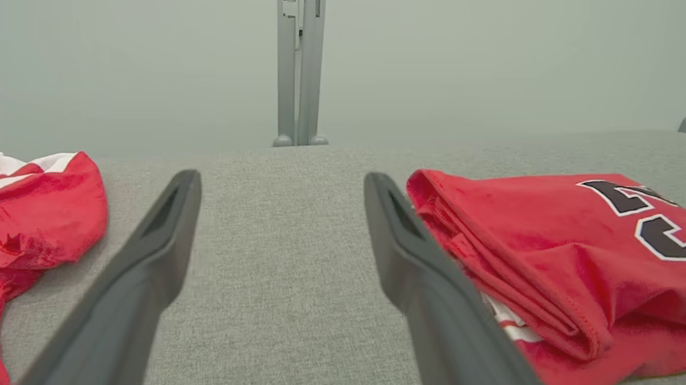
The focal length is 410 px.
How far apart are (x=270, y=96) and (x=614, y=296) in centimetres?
62.5

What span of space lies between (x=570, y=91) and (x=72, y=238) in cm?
99.4

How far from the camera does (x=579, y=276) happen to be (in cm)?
26.3

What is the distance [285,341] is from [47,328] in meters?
0.145

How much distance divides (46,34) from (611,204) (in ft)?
2.501

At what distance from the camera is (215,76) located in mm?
701

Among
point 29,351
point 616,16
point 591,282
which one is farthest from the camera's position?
point 616,16

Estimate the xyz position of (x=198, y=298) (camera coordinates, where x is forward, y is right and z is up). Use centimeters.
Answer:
(25.6, -9.2, -6.9)

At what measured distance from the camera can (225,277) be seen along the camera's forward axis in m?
0.275

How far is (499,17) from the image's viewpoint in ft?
2.624

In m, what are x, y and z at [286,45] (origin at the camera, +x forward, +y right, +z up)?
(0.710, -0.098, 0.265)

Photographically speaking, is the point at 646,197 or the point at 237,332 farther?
the point at 646,197

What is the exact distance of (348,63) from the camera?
0.754 meters

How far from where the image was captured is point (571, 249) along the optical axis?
275mm

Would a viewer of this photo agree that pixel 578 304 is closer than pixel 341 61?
Yes

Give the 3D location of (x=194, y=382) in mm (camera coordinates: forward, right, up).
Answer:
(212, -78, -102)

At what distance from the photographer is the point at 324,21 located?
2.290 ft

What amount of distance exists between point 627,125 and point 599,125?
0.071m

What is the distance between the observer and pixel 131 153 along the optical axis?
0.719m

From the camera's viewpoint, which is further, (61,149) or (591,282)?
(61,149)

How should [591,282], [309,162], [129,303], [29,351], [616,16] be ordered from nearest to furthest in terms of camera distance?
[129,303]
[29,351]
[591,282]
[309,162]
[616,16]

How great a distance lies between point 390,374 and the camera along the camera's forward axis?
23.3cm

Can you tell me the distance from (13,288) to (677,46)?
1.250 meters
